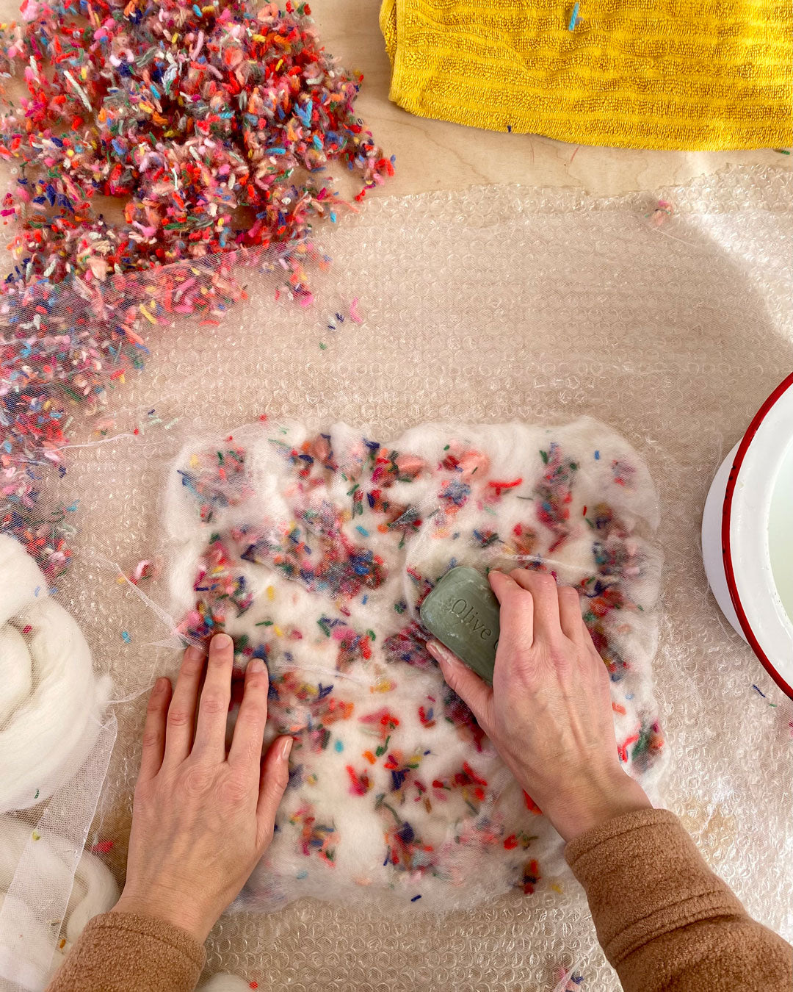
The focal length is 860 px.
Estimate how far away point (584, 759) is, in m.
0.51
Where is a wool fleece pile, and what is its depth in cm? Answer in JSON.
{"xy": [364, 637], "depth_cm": 55.3}
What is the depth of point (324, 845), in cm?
53.1
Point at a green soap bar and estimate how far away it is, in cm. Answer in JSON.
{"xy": [465, 618], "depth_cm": 53.3}
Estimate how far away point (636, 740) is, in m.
0.55
